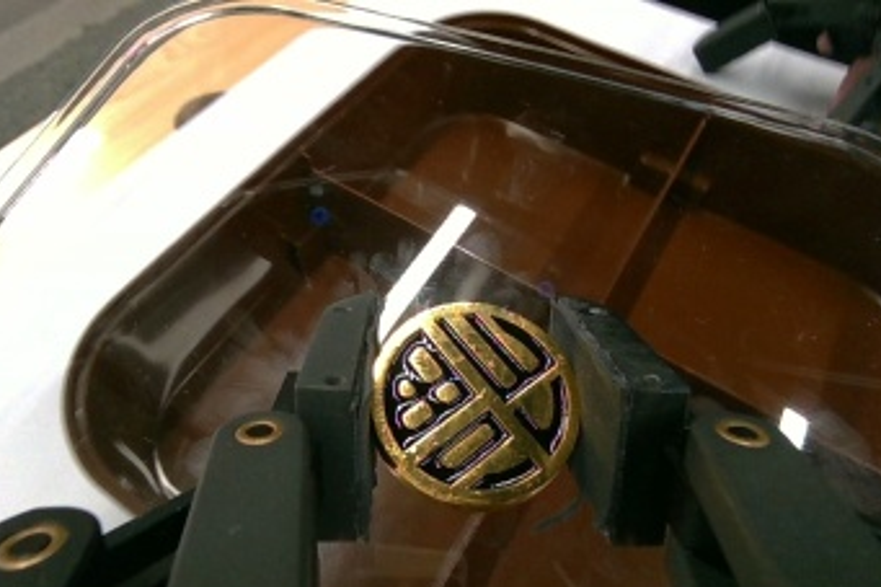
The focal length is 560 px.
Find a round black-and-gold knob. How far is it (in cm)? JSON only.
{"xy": [474, 404], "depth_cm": 8.3}
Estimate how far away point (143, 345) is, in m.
0.198
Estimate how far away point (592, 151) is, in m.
0.291
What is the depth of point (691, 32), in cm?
36.5
